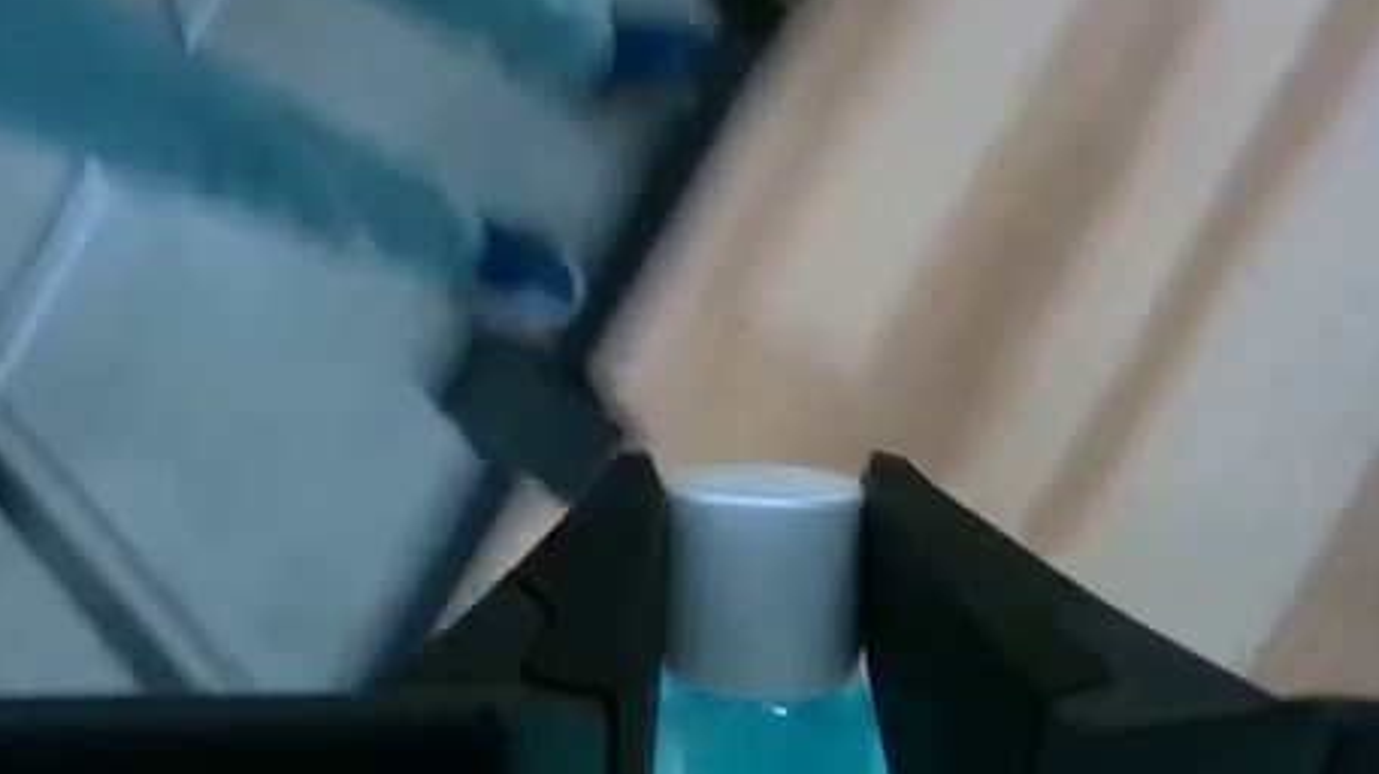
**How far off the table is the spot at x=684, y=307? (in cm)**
0.0 centimetres

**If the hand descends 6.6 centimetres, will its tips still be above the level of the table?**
Yep

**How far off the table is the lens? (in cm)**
20.9 centimetres

